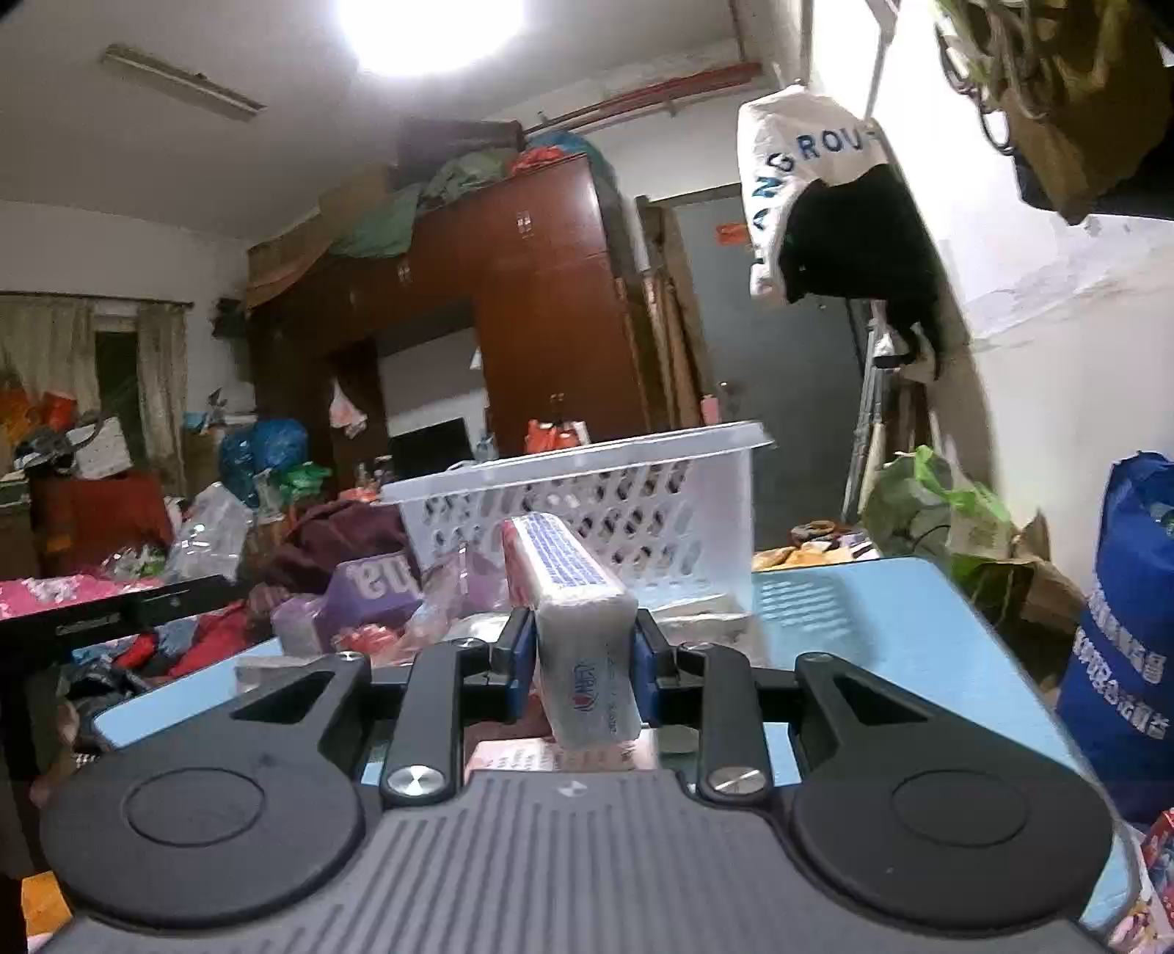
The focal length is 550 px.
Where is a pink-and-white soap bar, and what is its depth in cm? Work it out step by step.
Position in the image: (580, 624)
Endpoints: (538, 640), (635, 623)
Span in the image = √((635 - 538)² + (640 - 623)²) = 98 px
True span ≈ 2.2 cm
Depth = focal length × true span / span in the image = 550 × 2.2 / 98 = 12.3 cm
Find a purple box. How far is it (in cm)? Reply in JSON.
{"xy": [371, 584], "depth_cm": 31.9}
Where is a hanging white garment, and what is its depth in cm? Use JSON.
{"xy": [804, 158], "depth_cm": 111.3}
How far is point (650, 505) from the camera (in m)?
0.339
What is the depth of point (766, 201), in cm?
110.8
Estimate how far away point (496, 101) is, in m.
2.826
